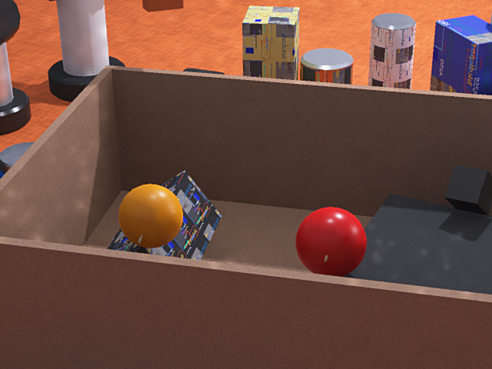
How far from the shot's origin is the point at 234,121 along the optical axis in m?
1.167

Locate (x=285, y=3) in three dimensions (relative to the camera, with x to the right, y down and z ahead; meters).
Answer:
(0.077, -0.354, 1.905)

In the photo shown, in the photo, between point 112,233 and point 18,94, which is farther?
point 18,94

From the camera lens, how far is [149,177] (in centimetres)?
123.2

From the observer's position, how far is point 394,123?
112.1cm

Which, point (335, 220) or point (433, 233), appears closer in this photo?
point (335, 220)

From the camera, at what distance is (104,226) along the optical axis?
3.851 ft

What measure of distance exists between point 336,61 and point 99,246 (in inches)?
17.16

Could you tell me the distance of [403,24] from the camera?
1434 millimetres

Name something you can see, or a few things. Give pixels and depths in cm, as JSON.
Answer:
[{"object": "cube", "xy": [470, 190], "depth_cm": 103.3}]

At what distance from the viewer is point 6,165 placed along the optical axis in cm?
106.6

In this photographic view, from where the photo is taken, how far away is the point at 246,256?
1113mm

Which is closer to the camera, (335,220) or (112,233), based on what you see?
(335,220)

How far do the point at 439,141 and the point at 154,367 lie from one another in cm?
45.2

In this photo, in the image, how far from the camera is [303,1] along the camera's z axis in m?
1.916

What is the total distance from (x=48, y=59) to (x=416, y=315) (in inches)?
41.52

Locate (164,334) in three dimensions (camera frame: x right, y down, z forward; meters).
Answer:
(-0.070, 0.129, 0.838)

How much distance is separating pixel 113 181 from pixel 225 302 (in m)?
0.448
